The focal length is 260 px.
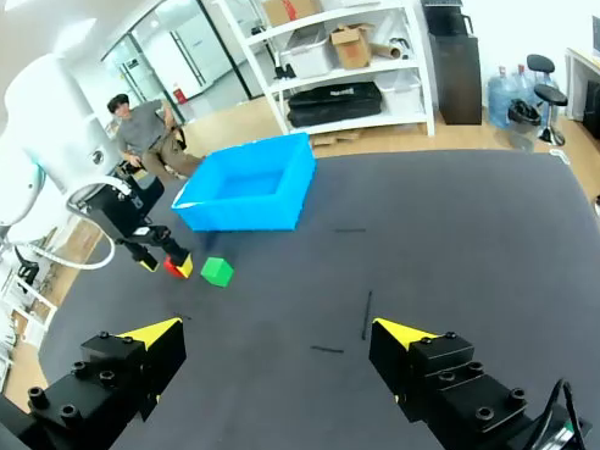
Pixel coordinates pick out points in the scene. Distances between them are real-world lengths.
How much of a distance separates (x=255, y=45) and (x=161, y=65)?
157.2 cm

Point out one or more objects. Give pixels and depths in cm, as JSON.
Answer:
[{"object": "box", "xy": [248, 185], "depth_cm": 50.7}]

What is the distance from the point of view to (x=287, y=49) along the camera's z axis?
1.389 metres

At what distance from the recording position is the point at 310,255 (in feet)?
1.133

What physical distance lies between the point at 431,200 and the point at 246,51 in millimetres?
1707

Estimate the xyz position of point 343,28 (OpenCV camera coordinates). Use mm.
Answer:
(286, -1219, 1246)

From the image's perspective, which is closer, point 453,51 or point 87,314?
point 87,314

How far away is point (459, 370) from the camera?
0.207 feet

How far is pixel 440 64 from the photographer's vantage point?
128.0cm

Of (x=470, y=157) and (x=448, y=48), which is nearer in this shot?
(x=470, y=157)

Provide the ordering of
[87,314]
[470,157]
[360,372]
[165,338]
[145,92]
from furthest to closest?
[145,92] → [87,314] → [470,157] → [360,372] → [165,338]

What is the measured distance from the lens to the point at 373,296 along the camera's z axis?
0.900 ft

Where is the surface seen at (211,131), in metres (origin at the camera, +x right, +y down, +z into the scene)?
(-1.140, -1.241, 3.089)

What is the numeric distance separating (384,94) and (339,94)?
36.7 centimetres

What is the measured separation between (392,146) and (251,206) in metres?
1.551

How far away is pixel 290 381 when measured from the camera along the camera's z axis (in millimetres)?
237

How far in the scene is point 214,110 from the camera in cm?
371.1

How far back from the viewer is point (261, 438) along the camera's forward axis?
19.7 cm
